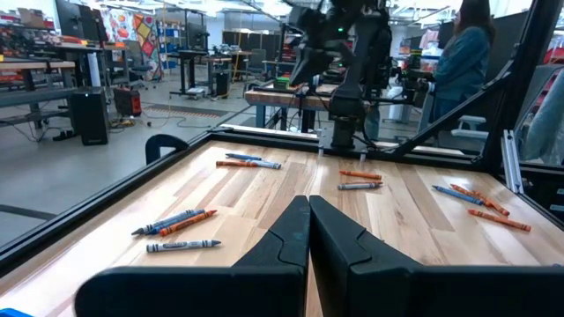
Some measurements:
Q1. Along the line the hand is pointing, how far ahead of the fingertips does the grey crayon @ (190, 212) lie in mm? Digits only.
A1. 291

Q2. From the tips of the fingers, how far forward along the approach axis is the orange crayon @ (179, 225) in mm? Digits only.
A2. 255

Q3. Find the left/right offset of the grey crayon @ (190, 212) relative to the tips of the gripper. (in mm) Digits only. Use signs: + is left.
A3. +156

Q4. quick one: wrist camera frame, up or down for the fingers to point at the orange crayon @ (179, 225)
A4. down

